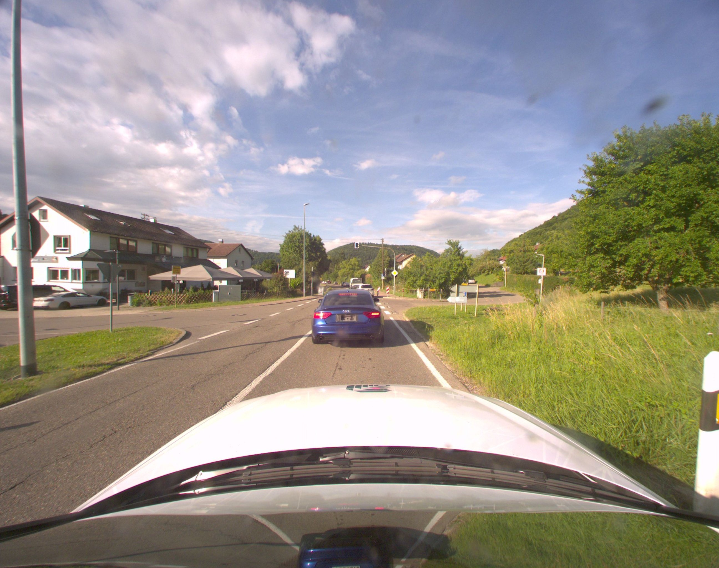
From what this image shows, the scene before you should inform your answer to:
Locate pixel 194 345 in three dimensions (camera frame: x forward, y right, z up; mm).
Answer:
(7115, -4506, -1645)

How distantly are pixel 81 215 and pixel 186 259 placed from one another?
37.0 ft

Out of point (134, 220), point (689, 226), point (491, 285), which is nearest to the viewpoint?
point (689, 226)

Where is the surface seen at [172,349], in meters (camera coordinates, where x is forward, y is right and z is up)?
(6.75, -4.81, -1.66)

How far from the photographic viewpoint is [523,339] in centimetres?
643

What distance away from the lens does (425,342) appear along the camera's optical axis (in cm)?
700

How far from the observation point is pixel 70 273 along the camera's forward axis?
26.4m

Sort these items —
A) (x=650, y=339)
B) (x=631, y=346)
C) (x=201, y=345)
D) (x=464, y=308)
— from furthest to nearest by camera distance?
(x=464, y=308) → (x=201, y=345) → (x=650, y=339) → (x=631, y=346)

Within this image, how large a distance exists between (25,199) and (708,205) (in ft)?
58.7

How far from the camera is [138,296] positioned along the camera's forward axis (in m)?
23.6

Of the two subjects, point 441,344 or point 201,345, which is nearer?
point 441,344

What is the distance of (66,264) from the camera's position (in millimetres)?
26236

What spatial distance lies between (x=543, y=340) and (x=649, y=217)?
8486 millimetres

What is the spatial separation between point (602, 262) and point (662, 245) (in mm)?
1860

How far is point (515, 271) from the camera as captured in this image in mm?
46406

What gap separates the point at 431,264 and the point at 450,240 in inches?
126

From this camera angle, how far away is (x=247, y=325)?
1078 cm

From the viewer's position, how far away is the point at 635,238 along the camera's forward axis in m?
10.2

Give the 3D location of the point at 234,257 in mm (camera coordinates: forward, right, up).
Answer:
(52606, -25394, 4779)

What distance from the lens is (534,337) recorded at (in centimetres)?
598

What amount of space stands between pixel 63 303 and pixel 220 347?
2586 cm

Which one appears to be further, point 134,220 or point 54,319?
point 134,220

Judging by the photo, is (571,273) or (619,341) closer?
(619,341)
